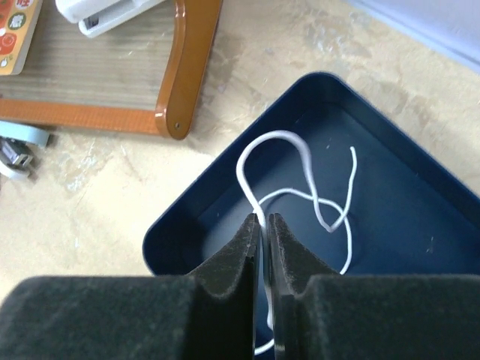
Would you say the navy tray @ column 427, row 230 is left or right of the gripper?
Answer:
Right
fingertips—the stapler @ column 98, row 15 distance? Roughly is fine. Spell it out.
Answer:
Twenty-seven centimetres
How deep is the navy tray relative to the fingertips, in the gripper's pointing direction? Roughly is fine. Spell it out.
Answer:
Four centimetres
